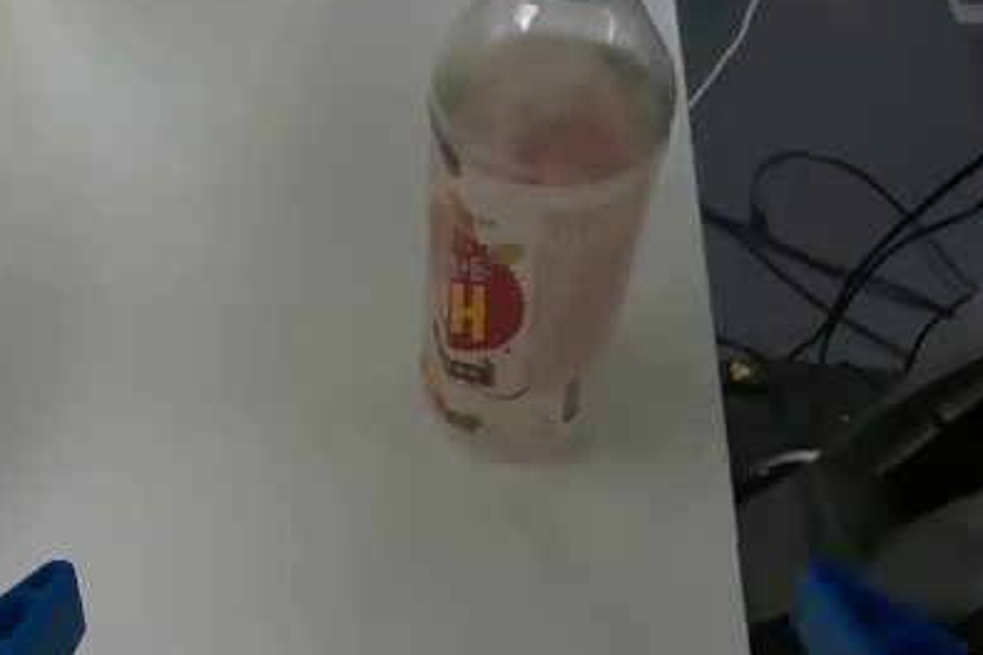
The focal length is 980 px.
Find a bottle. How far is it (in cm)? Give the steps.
Pixel: (551, 118)
Endpoints: (428, 108), (655, 174)
Size in the image = √((655 - 428)² + (174 - 108)²) = 236 px
Actual size ≈ 6.4 cm
Depth = focal length · actual size / size in the image = 980 · 6.4 / 236 = 26.6 cm
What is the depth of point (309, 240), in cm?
42.8
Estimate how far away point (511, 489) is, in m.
0.354
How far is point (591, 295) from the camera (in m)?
0.296
